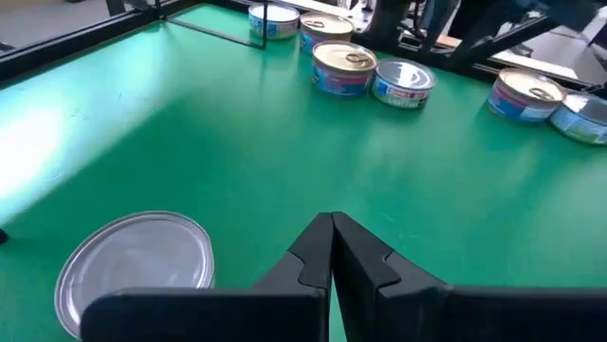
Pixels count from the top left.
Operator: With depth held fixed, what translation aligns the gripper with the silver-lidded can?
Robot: Left 11.3 centimeters and down 5.9 centimeters.
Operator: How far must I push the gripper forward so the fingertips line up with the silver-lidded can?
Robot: 5.5 centimeters.
